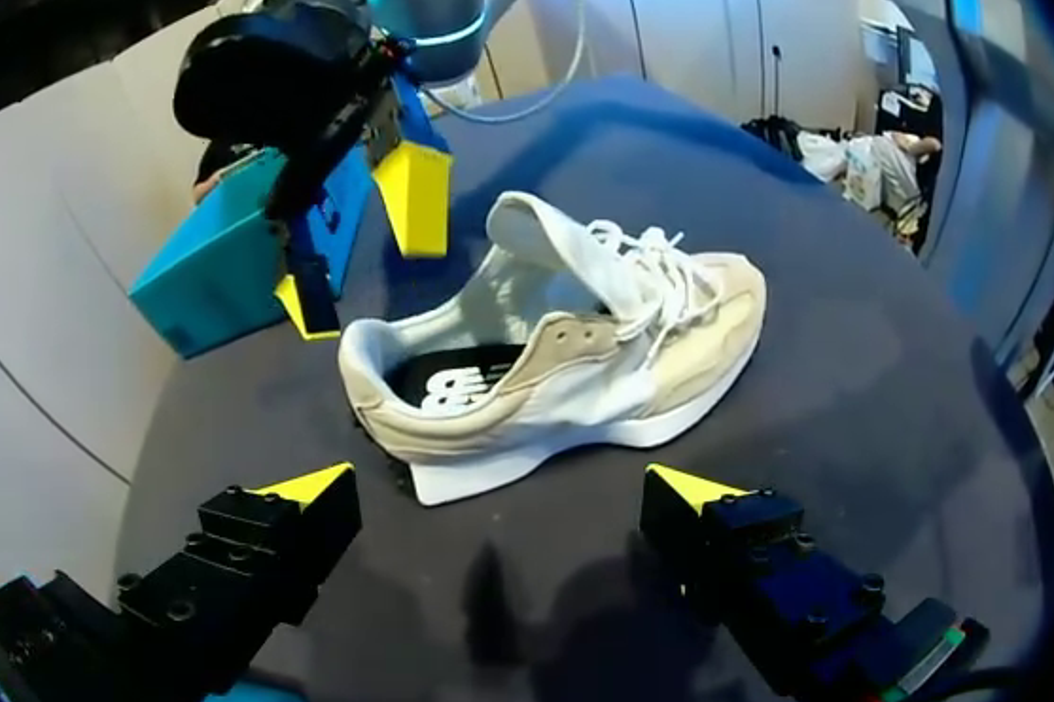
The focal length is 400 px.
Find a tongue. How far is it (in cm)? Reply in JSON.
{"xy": [572, 252], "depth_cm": 16.7}
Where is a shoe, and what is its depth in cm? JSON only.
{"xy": [593, 333], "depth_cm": 18.5}
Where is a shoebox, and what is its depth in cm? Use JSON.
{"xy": [207, 290], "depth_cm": 39.6}
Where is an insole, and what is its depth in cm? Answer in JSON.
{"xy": [441, 381], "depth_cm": 24.3}
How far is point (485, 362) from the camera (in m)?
0.250
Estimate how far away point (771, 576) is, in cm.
5.1
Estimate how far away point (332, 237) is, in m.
0.467
